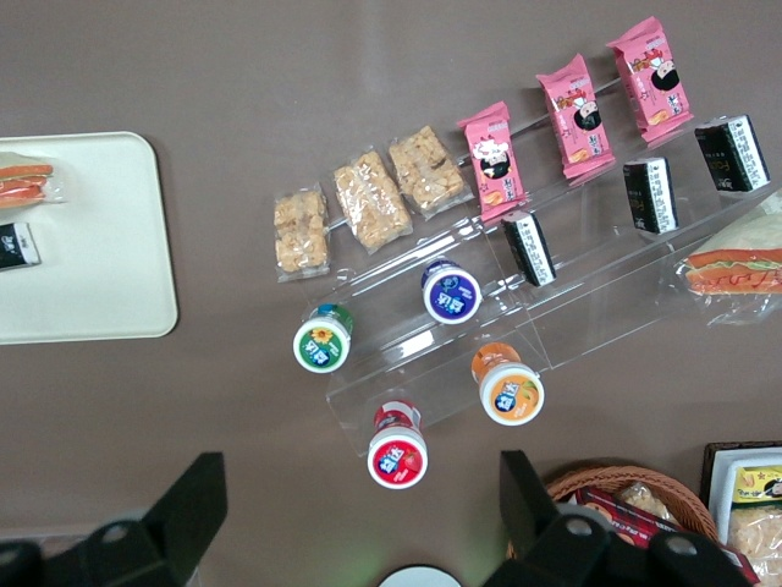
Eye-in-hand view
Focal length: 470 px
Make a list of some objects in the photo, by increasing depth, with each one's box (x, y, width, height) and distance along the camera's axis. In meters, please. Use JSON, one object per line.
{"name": "white round object", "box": [480, 362, 65, 64], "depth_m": 0.413}
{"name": "small round yogurt cup", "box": [472, 342, 73, 84], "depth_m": 0.414}
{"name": "wrapped sandwich", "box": [684, 192, 98, 103], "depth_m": 0.430}
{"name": "small round yogurt cup", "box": [422, 259, 61, 65], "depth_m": 0.460}
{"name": "pink snack packet", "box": [607, 17, 86, 125], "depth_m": 0.515}
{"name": "pink snack packet", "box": [536, 54, 80, 125], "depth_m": 0.522}
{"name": "pink snack packet", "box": [458, 102, 69, 119], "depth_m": 0.528}
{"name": "packaged rice cracker", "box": [389, 126, 84, 93], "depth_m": 0.557}
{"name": "packaged rice cracker", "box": [334, 150, 79, 104], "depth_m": 0.570}
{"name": "wrapped sandwich", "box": [0, 152, 64, 56], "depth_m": 0.574}
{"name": "dark red snack box", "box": [571, 487, 188, 98], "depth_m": 0.600}
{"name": "clear plastic display stand", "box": [299, 81, 481, 374], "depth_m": 0.617}
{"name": "white rectangular tray", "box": [0, 132, 177, 212], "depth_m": 0.626}
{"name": "brown wicker basket", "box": [547, 466, 170, 75], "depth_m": 0.647}
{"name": "white rectangular tray", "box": [709, 446, 73, 97], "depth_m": 0.659}

